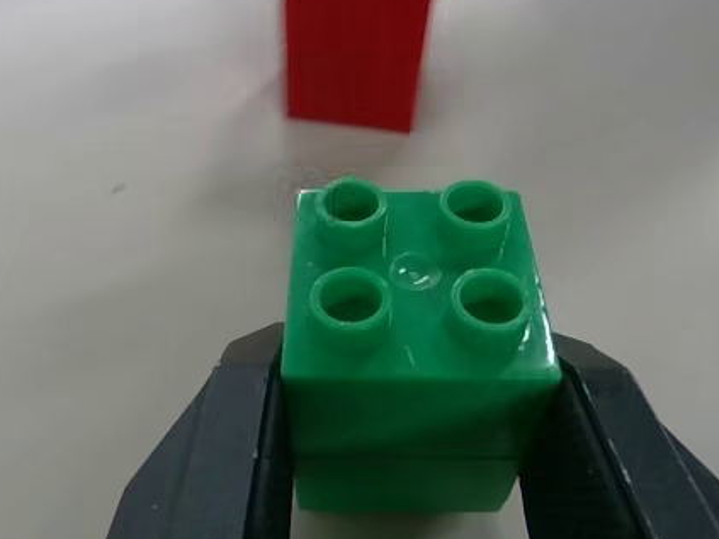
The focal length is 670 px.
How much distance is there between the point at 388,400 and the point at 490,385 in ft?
0.039

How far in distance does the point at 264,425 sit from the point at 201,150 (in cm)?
10.8

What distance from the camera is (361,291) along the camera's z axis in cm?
8.1

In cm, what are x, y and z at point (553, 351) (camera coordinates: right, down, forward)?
(2.2, 0.9, 7.7)

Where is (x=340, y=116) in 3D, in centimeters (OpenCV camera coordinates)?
(-0.5, -3.9, 17.2)

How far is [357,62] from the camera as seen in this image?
160 mm

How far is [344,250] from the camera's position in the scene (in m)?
0.088

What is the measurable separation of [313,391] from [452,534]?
1.32 inches

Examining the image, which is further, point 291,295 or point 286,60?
point 286,60

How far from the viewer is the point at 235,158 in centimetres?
16.2

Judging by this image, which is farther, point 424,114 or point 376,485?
point 424,114

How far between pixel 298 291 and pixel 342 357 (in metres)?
0.012

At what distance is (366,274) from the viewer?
0.080 meters

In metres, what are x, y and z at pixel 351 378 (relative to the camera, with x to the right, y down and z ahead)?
(-0.001, 0.012, 0.075)

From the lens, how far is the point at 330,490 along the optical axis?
0.307 feet

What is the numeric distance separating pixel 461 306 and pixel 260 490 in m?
0.030

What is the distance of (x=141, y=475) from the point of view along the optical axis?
0.064 m

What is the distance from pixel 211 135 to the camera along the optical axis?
167mm

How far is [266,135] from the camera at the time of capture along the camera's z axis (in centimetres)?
16.9

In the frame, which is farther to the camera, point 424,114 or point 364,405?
point 424,114
